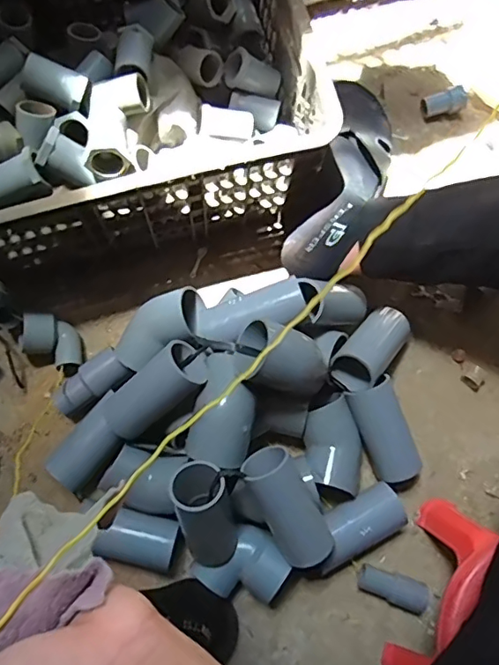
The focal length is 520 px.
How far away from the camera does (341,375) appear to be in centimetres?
63.1

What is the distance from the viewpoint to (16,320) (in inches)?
25.74

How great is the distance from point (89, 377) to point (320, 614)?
0.40 metres

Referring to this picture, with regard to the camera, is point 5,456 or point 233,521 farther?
point 5,456

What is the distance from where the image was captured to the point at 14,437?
659 mm

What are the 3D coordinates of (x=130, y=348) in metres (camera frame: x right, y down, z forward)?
(-0.142, 0.019, 0.616)

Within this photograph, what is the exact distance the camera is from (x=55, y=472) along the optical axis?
59.7cm

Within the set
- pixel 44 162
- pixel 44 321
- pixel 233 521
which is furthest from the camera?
pixel 44 321

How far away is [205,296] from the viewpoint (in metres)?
0.68

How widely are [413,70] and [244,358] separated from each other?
0.56 m

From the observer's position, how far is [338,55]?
2.677ft

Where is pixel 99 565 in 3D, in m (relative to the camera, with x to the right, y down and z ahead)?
(-0.080, 0.123, 0.274)

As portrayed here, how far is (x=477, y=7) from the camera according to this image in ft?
2.70

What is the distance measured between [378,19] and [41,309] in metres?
0.68

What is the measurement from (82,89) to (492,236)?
0.45 metres

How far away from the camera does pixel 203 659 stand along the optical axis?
10.18 inches

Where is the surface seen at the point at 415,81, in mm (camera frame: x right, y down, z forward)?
(253, -385, 804)

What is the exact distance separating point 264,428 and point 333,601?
0.730ft

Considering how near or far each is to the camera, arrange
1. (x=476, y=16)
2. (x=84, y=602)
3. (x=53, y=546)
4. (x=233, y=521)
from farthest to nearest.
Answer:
1. (x=476, y=16)
2. (x=233, y=521)
3. (x=53, y=546)
4. (x=84, y=602)

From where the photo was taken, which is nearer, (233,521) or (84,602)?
(84,602)

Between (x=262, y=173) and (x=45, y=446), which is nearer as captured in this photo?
(x=262, y=173)

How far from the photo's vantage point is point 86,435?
1.952 ft
